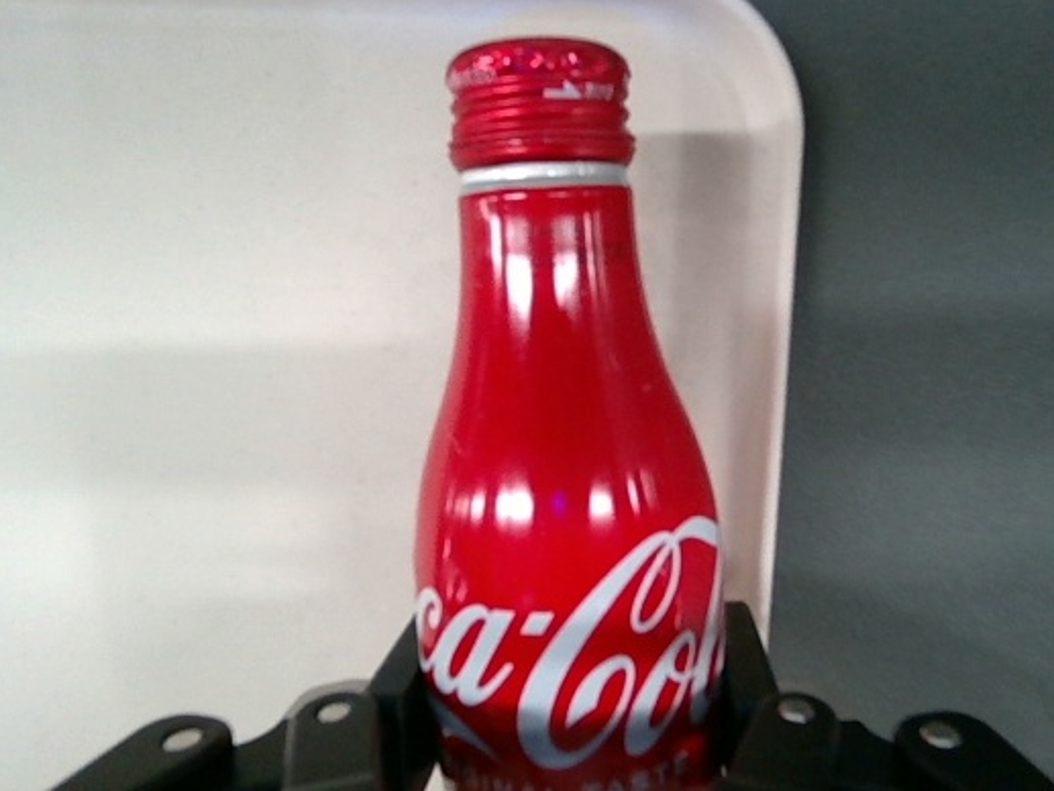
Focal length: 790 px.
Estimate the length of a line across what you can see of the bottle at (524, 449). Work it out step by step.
Actual size ≈ 4.2 cm
Opposite edges: (428, 452), (695, 446)
Size in pixels = √((695 − 428)² + (452 − 446)²) = 267 px
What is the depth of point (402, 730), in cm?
11.5
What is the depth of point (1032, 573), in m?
0.186
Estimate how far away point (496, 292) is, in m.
0.116
